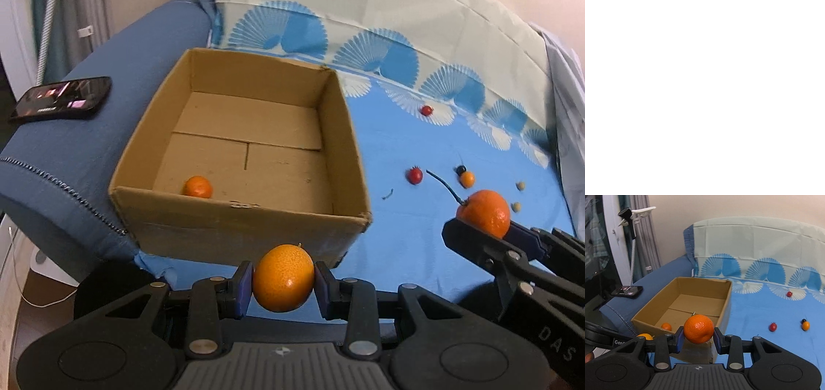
As far as I can tell, the point at (x=607, y=267) is 119.7 cm from the camera.
Straight-line distance, the round orange tangerine located at (x=698, y=329) to the point at (x=607, y=267): 164.8 cm.
The point at (x=663, y=235) and the point at (x=710, y=322) sit about 117.6 cm from each other.
Looking through the camera, the round orange tangerine located at (x=698, y=329) is about 12.2 cm away.
Looking at the point at (x=748, y=361) and the point at (x=710, y=322), the one further back is the point at (x=748, y=361).
